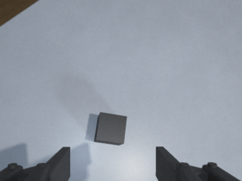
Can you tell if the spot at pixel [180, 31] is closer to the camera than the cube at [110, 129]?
No
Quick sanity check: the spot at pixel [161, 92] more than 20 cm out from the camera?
Yes
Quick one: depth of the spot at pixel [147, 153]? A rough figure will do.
Approximately 29 cm
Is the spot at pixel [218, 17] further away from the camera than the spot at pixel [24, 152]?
Yes
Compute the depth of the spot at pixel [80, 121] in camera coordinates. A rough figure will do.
Approximately 29 cm
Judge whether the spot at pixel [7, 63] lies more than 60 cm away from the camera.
No
